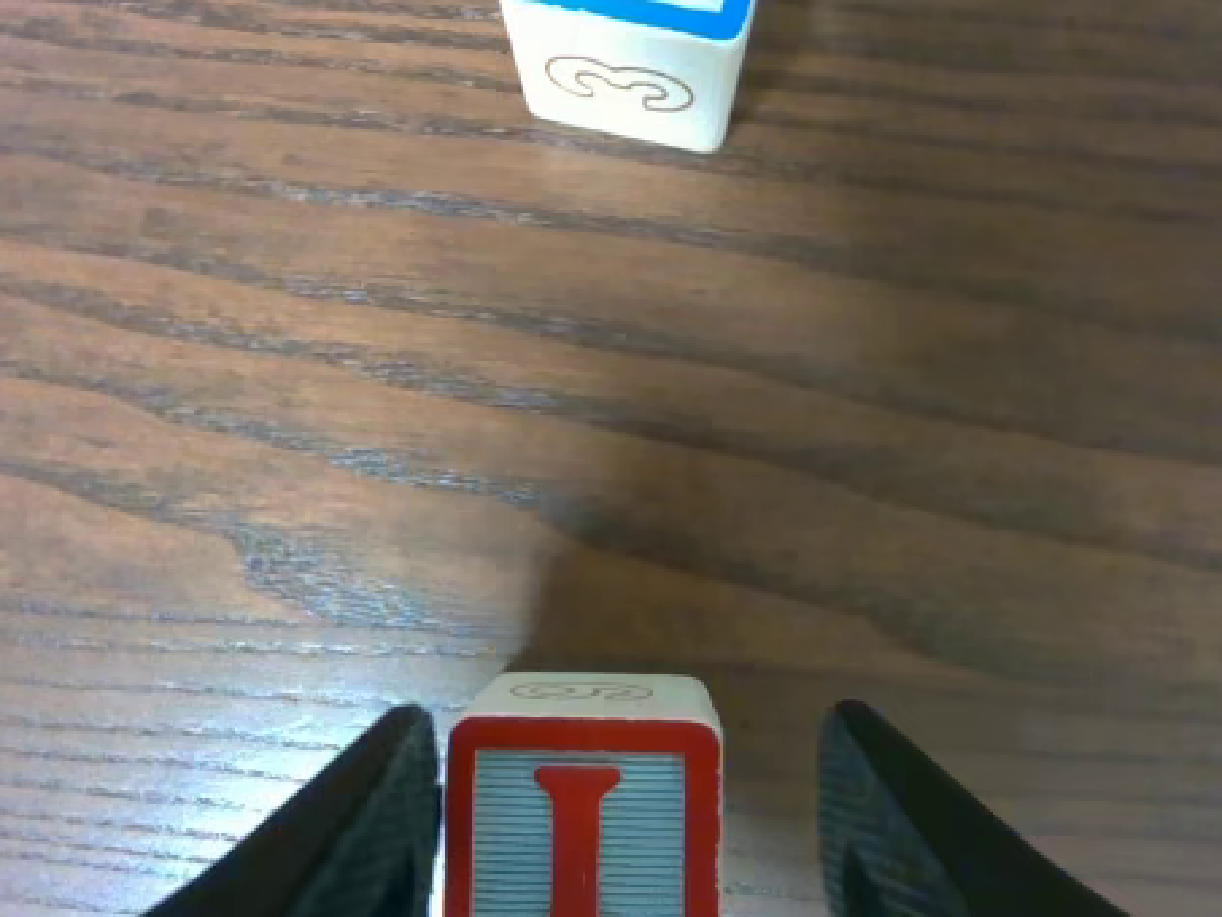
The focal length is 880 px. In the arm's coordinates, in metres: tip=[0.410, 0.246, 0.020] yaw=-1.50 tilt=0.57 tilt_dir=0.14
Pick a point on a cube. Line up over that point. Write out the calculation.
Cube: at (586, 751)
Going straight down, the gripper lands at: (615, 775)
Gap right in the picture ≈ -0.003 m
Gap up in the picture ≈ 0.004 m
Picture right, in the arm's axes = (cos(yaw), sin(yaw)) = (cos(-1.50), sin(-1.50)) = (0.071, -0.997)
Picture up, in the arm's axes = (-sin(yaw), cos(yaw)) = (0.997, 0.071)
Move = gap right * picture right + gap up * picture up = -0.003 * (0.071, -0.997) + 0.004 * (0.997, 0.071) = (0.004, 0.003) m
Target = tip + move = (0.410, 0.246) + (0.004, 0.003) = (0.414, 0.249) m
Distance to move = sqrt(0.004^2 + 0.003^2) = 0.005 m
Lined up already (within 0.02 m)? 0.005 < 0.02, so yes
